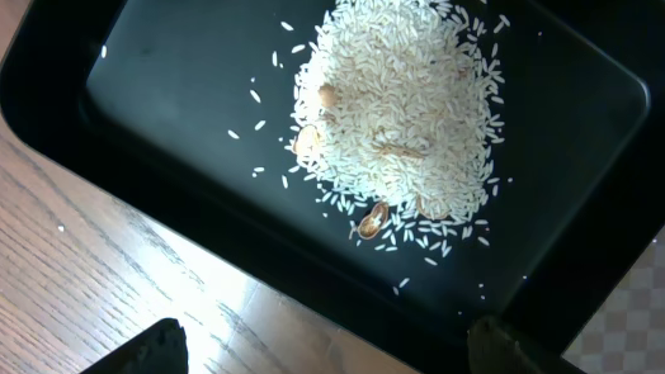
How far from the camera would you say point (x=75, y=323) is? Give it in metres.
Around 0.223 m
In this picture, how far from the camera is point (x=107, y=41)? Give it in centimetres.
Around 19.6 cm
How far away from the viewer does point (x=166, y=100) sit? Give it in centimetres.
Around 20.1 cm
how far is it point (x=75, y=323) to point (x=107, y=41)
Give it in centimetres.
Around 15.2 cm
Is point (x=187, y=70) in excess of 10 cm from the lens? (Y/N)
Y
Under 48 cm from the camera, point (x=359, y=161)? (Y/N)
Y
